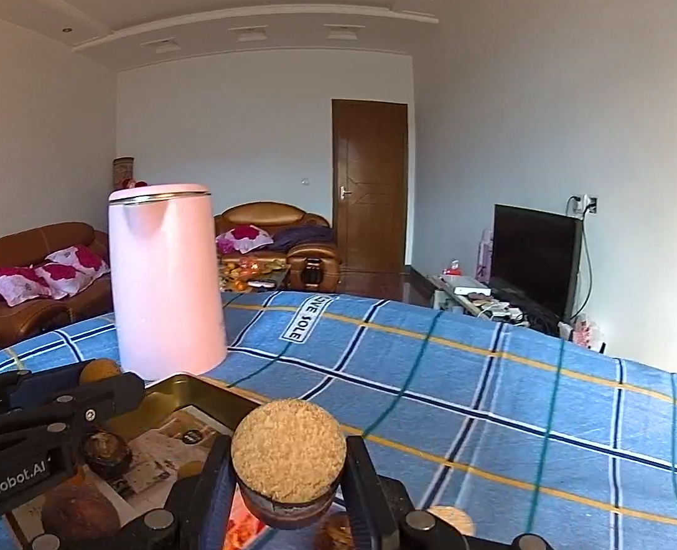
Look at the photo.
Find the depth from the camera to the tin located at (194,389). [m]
The tin located at (194,389) sits about 0.31 meters away.
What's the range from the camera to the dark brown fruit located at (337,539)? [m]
Looks like 0.17 meters.
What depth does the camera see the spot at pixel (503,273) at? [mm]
Roughly 1983 millimeters from the viewpoint.
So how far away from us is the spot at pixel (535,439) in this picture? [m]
0.29 meters from the camera.
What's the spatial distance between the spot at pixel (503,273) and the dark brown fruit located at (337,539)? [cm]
203 centimeters
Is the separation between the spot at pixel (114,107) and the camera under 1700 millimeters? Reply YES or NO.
NO
